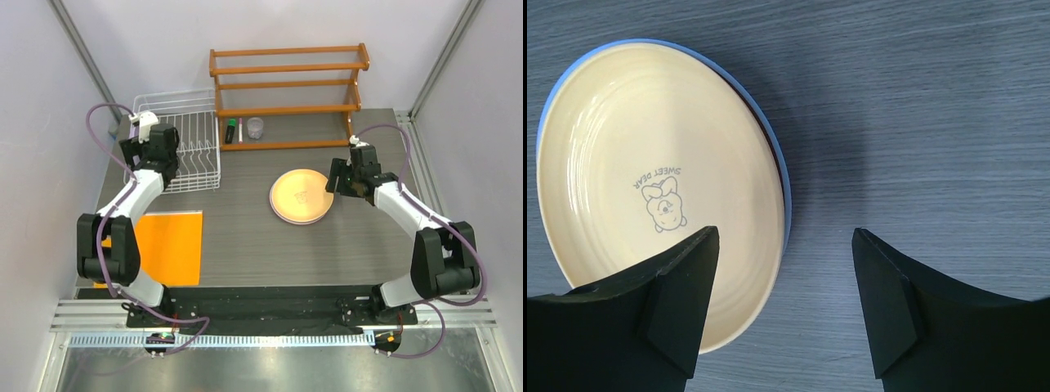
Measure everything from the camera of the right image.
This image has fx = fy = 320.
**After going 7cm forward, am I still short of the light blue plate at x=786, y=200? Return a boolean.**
false

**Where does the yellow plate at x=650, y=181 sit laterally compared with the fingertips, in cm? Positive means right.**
-9.7

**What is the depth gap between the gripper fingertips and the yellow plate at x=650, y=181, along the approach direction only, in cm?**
7.3

